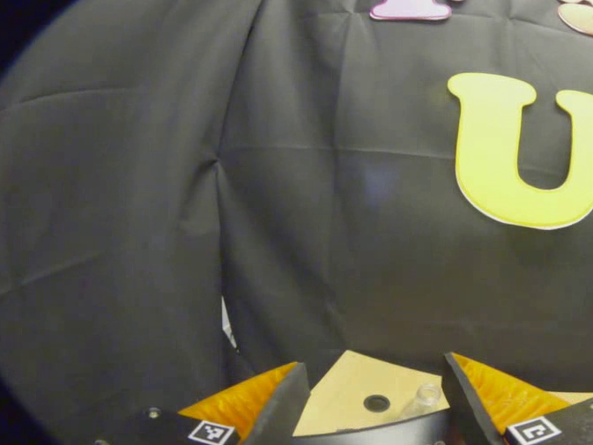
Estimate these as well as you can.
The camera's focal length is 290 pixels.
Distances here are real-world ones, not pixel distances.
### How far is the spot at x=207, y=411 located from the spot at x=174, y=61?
I get 72.4 centimeters.

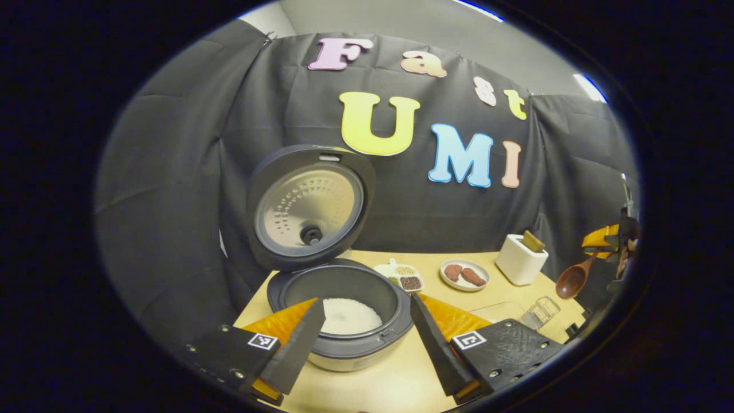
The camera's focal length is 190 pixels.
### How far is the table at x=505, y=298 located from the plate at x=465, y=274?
I get 21.2 centimeters.

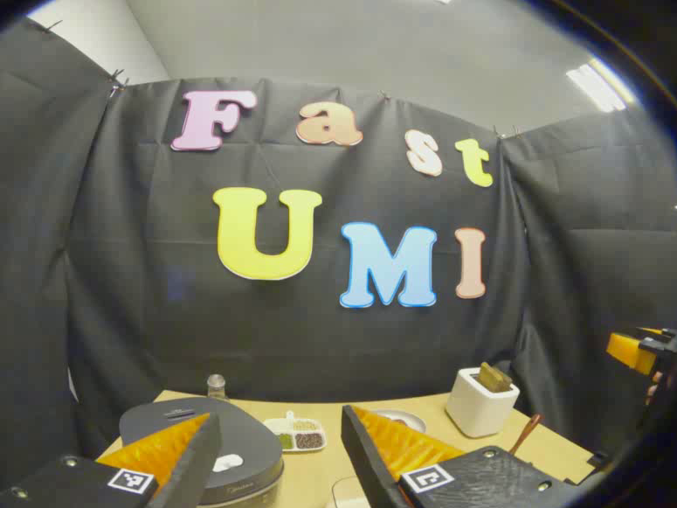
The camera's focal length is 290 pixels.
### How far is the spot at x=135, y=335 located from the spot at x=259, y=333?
I get 40.1 centimeters.

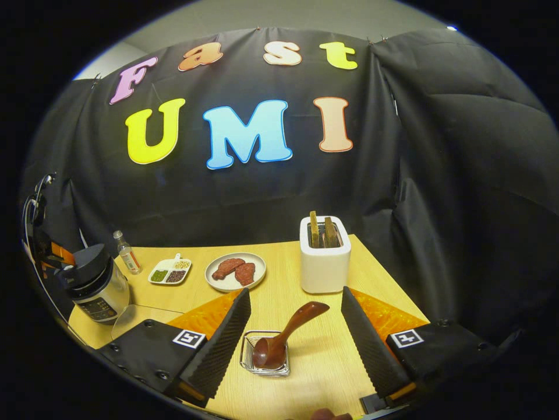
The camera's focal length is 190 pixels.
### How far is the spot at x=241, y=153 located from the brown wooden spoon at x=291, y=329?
I get 71.3 centimeters.

